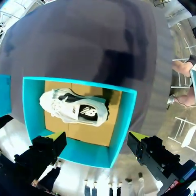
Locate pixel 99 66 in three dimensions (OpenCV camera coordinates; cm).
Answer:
(0.6, -12.5, 32.5)

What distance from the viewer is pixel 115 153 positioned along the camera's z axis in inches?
9.35

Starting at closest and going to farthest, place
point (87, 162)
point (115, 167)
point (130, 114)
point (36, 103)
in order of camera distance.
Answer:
point (130, 114)
point (87, 162)
point (36, 103)
point (115, 167)

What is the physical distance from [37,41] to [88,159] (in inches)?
25.65

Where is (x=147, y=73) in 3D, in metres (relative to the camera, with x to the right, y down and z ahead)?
(0.207, -0.103, 0.311)

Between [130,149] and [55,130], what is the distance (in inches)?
15.86

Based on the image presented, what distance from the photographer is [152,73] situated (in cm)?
30.8

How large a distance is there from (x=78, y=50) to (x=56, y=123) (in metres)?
0.355

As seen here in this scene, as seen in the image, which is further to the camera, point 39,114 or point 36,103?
point 39,114

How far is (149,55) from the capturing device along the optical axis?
29.6 cm

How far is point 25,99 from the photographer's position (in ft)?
0.791

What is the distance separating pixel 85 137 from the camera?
379 mm

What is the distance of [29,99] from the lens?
0.267 metres

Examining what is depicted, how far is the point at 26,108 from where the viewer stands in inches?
9.96

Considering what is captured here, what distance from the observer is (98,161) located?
0.913 feet

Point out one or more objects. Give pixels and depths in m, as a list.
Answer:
- white shoe (75, 108): 0.260 m

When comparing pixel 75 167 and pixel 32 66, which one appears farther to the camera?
pixel 75 167

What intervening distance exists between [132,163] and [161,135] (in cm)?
81.6
